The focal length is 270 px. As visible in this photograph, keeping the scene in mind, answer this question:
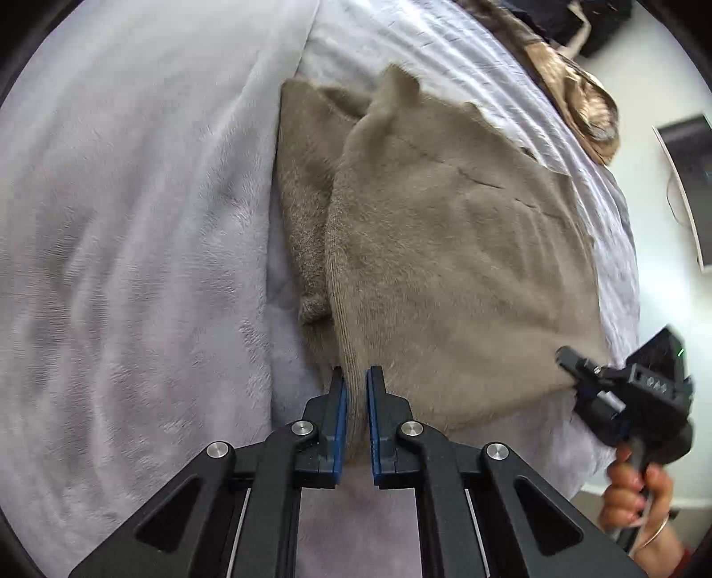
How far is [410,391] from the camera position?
0.467 feet

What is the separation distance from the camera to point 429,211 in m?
0.169

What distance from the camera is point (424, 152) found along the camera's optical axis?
17.9cm

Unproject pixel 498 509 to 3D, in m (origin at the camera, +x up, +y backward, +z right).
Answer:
(-0.049, -0.047, 0.035)

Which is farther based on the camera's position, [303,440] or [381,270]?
[381,270]

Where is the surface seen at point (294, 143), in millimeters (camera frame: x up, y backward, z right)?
(100, -147, -38)

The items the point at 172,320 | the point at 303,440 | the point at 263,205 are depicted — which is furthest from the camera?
the point at 263,205

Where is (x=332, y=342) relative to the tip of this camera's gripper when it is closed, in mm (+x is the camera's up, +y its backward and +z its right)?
(16, -11, -12)

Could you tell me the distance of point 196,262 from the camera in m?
0.118

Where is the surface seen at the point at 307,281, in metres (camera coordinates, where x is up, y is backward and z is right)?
(0.013, -0.144, -0.025)

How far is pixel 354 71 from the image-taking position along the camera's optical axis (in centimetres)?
18.1

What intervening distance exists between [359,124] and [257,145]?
68 mm

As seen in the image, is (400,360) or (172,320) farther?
(400,360)

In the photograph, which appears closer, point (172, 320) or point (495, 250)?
point (172, 320)

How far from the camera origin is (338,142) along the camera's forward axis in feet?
0.505

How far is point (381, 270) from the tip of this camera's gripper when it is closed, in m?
0.057

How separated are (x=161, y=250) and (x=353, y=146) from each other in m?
0.125

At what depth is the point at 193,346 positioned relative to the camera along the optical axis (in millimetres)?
114

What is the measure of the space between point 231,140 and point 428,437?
17.4cm

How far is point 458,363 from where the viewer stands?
158 millimetres

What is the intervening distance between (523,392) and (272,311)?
0.172m

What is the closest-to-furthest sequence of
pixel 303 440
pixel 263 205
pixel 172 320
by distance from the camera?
pixel 303 440 → pixel 172 320 → pixel 263 205

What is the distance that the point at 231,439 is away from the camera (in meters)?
0.109

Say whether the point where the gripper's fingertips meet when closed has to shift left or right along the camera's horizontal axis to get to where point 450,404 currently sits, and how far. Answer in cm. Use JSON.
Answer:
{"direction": "right", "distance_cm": 5.5}

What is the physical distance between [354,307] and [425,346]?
0.157 ft

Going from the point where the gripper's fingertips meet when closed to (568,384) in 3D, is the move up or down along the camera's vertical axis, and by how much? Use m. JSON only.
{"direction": "down", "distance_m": 0.028}

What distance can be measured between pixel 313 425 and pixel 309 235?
10.3cm
